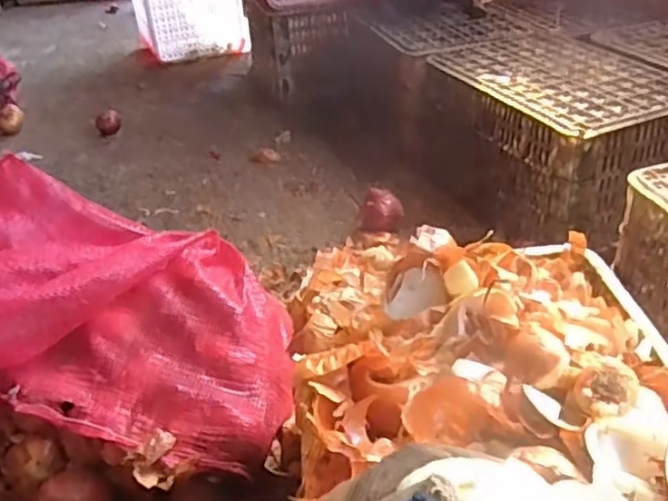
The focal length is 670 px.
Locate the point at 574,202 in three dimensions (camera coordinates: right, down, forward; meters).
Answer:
(0.431, -0.085, 1.176)

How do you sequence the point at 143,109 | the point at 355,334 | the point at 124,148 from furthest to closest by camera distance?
the point at 143,109 > the point at 124,148 > the point at 355,334

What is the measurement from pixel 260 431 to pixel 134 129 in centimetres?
146.0

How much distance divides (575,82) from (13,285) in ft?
3.456

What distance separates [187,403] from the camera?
85.6 centimetres

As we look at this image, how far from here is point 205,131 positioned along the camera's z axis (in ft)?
6.707

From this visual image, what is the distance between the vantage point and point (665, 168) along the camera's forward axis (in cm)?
99.0

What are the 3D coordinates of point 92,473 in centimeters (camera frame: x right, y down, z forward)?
(-29.4, 27.1, 83.0)

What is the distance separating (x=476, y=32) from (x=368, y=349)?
1.255 meters

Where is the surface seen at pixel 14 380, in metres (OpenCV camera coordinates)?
(-0.412, 0.168, 0.884)

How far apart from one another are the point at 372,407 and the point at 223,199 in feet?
3.574

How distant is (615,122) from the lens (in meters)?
1.131

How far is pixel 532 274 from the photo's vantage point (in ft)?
2.341

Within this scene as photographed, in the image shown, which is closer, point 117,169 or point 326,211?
point 326,211

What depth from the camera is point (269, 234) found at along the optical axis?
146.4 centimetres

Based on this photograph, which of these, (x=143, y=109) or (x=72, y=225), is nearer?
(x=72, y=225)

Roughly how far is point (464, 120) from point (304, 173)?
472mm

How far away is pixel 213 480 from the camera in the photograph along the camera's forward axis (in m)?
0.816

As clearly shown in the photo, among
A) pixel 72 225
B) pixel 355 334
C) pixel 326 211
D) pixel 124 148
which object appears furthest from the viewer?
pixel 124 148

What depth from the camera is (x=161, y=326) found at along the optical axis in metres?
0.913

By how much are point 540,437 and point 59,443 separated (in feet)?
1.962

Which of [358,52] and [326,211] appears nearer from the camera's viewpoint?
[326,211]

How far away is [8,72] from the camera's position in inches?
83.94
